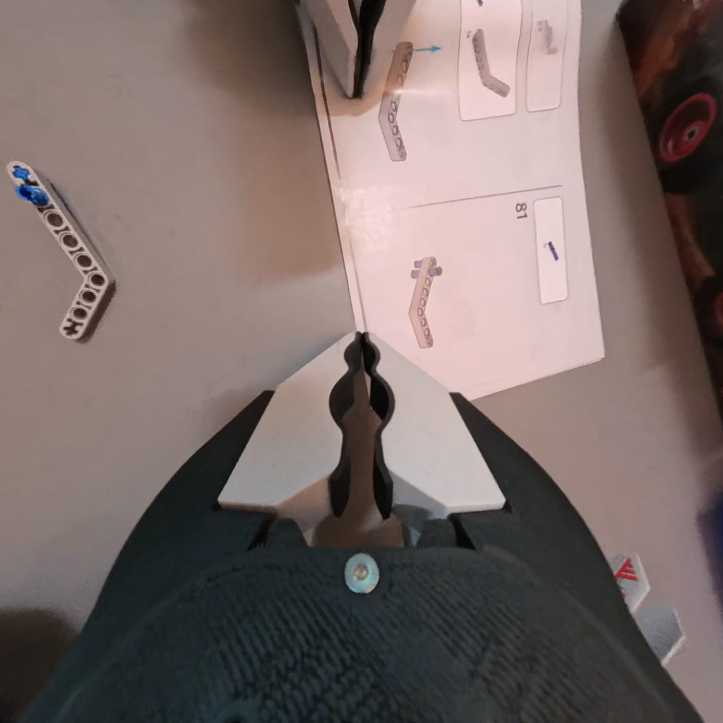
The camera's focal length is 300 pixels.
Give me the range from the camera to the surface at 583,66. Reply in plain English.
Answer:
Looking through the camera, the surface at 583,66 is about 6.0 inches away.
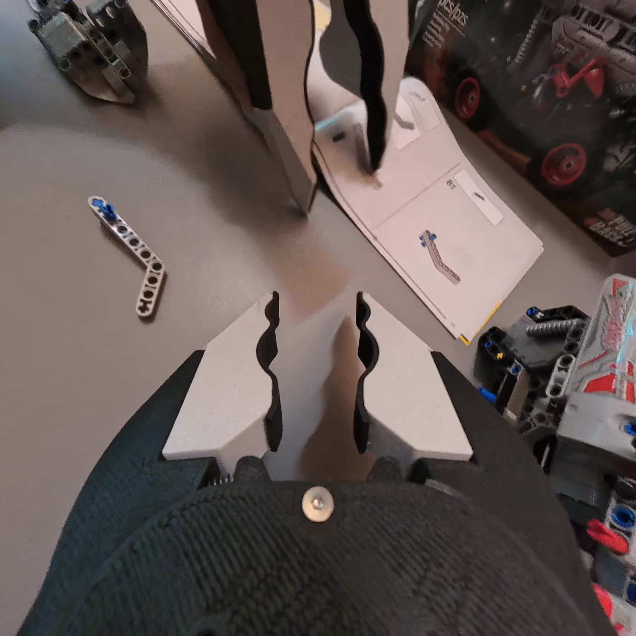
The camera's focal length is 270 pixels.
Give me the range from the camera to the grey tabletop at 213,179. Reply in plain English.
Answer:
Looking through the camera, the grey tabletop at 213,179 is about 6.7 inches away.
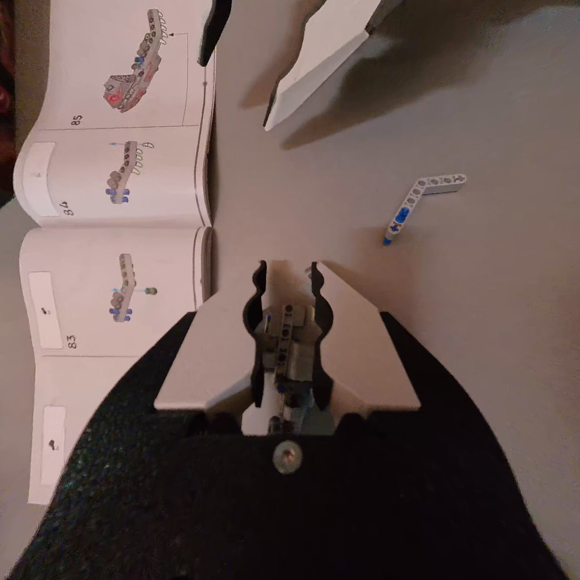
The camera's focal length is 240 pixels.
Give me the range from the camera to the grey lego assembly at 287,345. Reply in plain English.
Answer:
Looking through the camera, the grey lego assembly at 287,345 is about 6.1 inches away.
